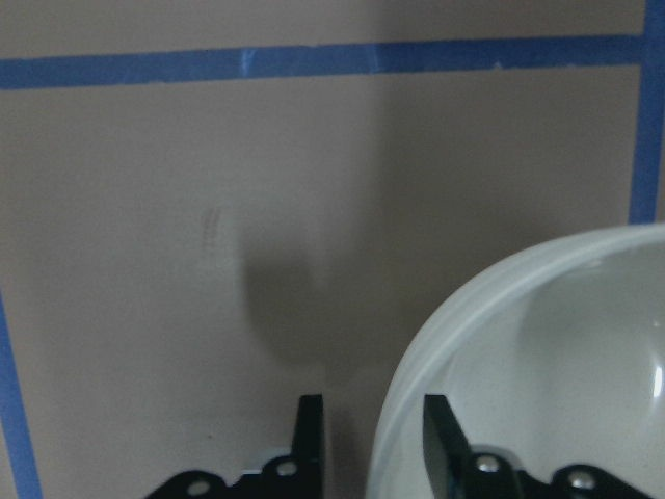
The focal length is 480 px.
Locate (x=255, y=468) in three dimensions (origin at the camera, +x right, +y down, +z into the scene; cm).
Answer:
(-3.2, 8.6, 19.2)

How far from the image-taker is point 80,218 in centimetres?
17.2

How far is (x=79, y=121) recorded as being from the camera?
165 millimetres

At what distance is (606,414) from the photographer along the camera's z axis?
0.182 metres

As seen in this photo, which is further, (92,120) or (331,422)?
(331,422)

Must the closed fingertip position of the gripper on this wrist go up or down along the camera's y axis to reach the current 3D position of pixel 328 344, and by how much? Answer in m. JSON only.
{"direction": "up", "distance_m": 0.022}

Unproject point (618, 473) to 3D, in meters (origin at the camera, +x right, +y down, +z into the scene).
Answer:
(0.107, 0.084, 0.180)

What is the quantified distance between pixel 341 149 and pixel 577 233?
92mm

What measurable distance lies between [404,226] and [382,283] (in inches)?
0.90

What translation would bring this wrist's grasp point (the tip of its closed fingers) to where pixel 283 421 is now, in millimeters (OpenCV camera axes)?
(-33, 10, 30)

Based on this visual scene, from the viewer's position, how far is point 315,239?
6.92 inches

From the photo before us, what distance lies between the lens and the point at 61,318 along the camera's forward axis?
0.179 meters

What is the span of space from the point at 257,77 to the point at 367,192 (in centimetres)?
5.5

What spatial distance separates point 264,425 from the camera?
0.623 feet

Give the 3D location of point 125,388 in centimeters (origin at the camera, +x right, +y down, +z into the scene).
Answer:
(-8.1, 5.3, 18.5)

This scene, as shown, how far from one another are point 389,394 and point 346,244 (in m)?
0.061

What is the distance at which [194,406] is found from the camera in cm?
18.7

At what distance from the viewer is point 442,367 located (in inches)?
6.85

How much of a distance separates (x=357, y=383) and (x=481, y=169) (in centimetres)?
9.3

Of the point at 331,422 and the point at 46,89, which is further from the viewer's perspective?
the point at 331,422

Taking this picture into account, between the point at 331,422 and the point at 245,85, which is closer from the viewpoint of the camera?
the point at 245,85

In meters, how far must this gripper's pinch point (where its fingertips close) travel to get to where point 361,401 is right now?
0.029

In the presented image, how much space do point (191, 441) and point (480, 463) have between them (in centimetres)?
12.3

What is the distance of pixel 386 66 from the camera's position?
6.47 inches

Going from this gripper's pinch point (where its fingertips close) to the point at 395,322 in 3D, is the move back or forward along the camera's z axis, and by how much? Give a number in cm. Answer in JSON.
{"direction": "forward", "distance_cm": 2.3}
